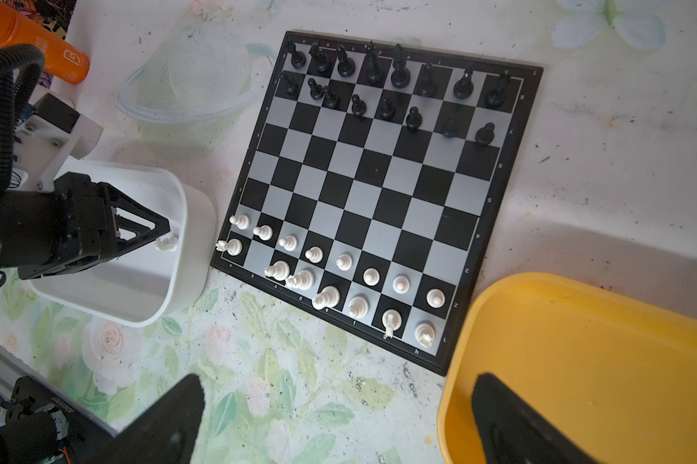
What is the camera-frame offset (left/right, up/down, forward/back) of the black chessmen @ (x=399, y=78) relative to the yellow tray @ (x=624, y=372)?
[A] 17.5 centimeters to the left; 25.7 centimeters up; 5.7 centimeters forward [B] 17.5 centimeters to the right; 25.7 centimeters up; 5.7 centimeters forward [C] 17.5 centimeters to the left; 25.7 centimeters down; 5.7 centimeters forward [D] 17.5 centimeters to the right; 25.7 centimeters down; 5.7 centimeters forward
[A] 17.5 centimeters to the left; 25.7 centimeters up; 5.7 centimeters forward

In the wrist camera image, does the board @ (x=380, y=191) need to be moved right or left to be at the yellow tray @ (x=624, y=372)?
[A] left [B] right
[B] right

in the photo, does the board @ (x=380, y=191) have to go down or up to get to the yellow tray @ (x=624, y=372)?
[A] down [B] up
[A] down

